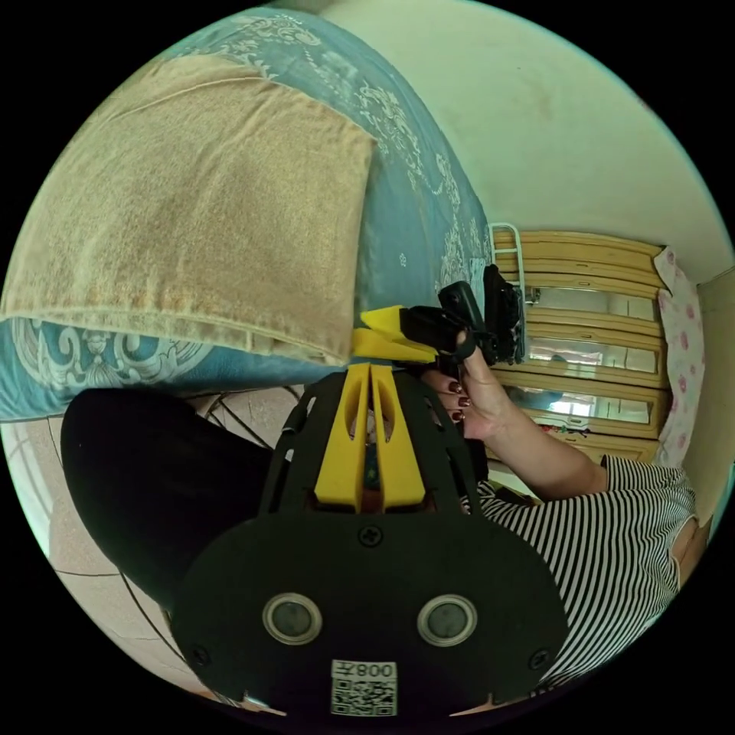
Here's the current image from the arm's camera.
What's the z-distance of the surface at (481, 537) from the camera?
about 4 cm

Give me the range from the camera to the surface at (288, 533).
about 5 cm

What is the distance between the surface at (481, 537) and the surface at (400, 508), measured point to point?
about 3 cm

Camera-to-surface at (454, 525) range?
about 5 cm

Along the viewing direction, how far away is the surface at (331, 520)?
about 5 cm

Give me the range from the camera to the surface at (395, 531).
about 5 cm

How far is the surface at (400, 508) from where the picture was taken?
about 6 cm

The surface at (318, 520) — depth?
about 5 cm

